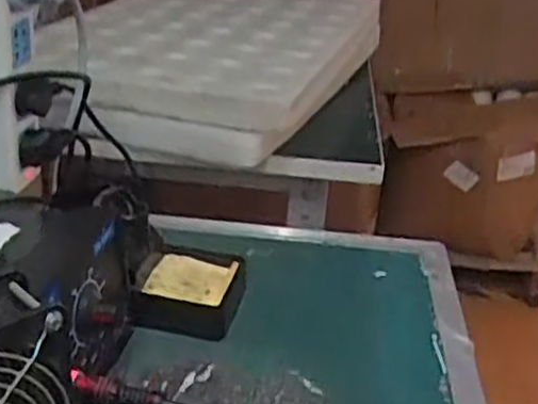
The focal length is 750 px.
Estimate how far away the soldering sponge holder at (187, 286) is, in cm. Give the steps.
Edge pixels: (138, 280), (242, 300)
True size ≈ 7.3 cm
Size in pixels = √((242 − 138)² + (300 − 280)²) = 106 px
Distance = focal length × true size ÷ size in pixels = 750 × 7.3 ÷ 106 = 51.7 cm
